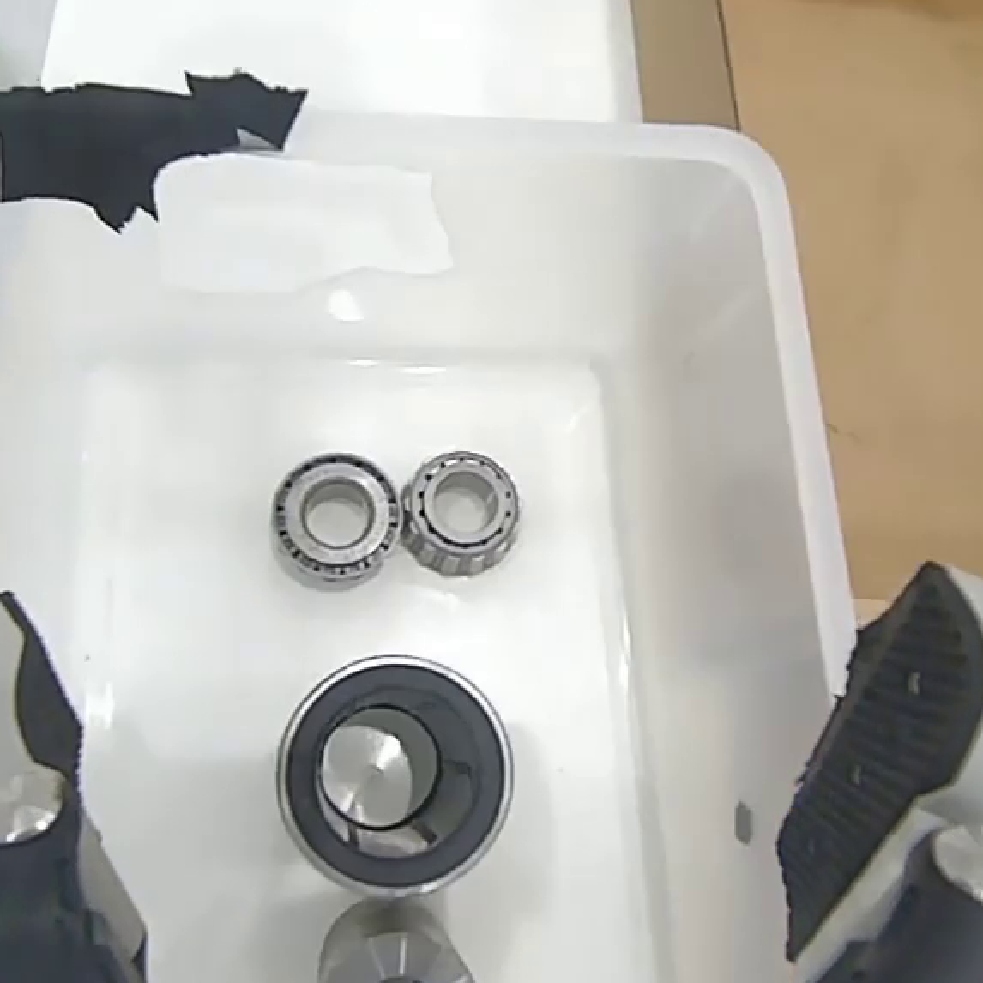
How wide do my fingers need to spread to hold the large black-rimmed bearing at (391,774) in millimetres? 51 millimeters
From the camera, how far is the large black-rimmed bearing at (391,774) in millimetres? 242 millimeters
